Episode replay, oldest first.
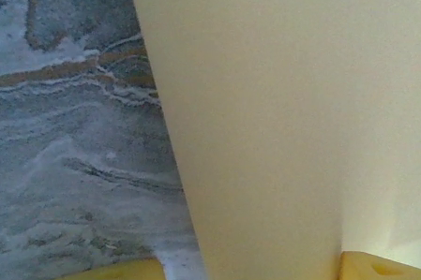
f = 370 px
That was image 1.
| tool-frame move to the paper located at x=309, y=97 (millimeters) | 14 to the right / 44 up / 8 forward |
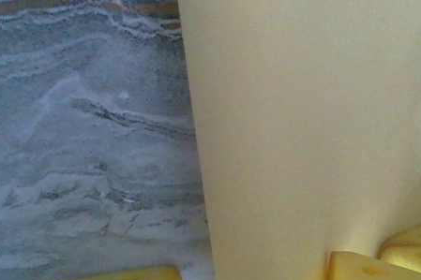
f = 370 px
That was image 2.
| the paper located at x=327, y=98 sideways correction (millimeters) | 19 to the right |
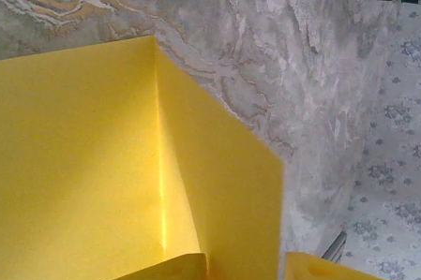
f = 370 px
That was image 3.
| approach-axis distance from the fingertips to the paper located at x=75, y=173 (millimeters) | 27 |
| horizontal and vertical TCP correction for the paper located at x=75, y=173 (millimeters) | 52 to the left / 13 up |
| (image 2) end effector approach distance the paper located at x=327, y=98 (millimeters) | 10 |
